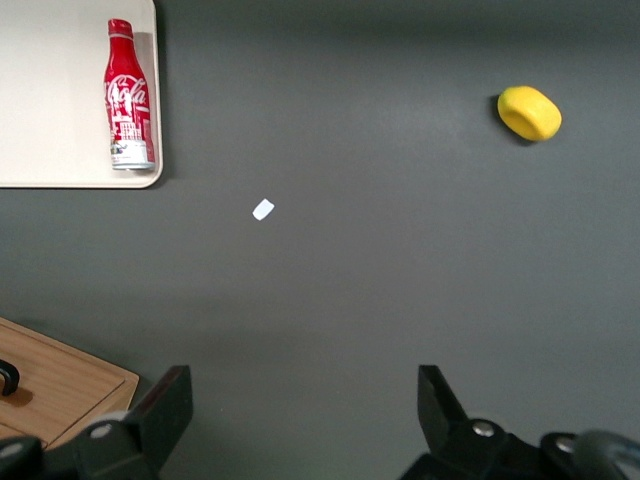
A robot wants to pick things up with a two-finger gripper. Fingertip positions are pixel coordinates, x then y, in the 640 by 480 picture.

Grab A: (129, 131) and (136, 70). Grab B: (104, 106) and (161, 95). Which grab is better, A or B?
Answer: B

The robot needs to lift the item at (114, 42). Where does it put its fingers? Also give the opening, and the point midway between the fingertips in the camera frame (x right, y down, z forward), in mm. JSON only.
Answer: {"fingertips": [[101, 106], [166, 113]], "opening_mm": 89, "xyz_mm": [-257, -176, 515]}

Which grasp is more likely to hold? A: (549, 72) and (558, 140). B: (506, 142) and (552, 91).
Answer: B

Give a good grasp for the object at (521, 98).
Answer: [[517, 82], [532, 148]]

